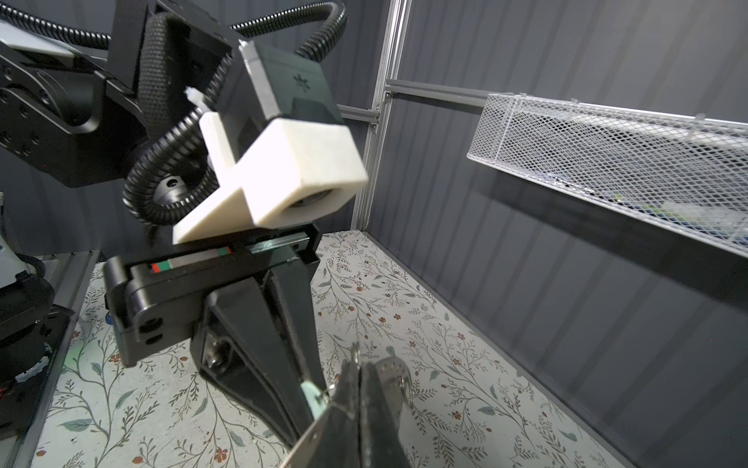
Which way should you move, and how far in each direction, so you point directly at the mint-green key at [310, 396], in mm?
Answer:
20 millimetres left, 25 millimetres down
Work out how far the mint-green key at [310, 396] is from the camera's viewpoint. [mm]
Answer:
114 millimetres
